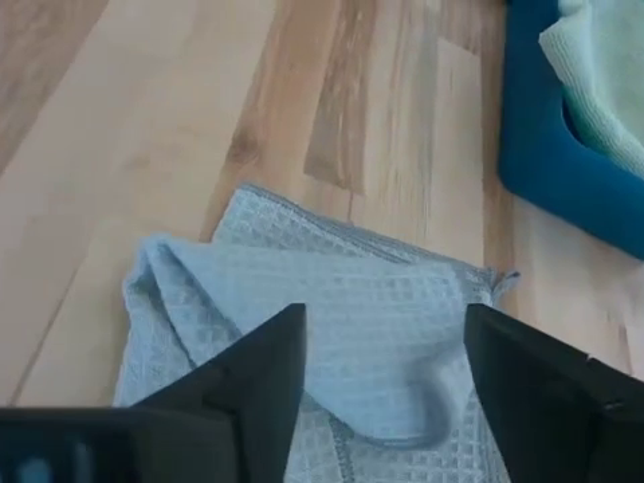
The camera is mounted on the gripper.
Operator: Which is the more distant of the surface at 601,303 and the surface at 318,442?
Robot: The surface at 601,303.
Operator: Which is the more distant of the surface at 126,164 and the surface at 295,350?
Robot: The surface at 126,164.
Operator: Which is the more distant of the surface at 40,309 and the surface at 262,31?
Robot: The surface at 262,31.
Operator: How far is the surface at 416,228 from me, looking through this camera?
Robot: 0.272 m.
Operator: Give the 3D distance separating the surface at 318,442 and the surface at 295,350.
Robot: 0.126 m.
Operator: Estimate the true distance between the surface at 601,303 and the surface at 416,228.
Robot: 0.160 m.
Operator: How far off is the surface at 262,31 from the surface at 40,309?
Robot: 0.212 m.
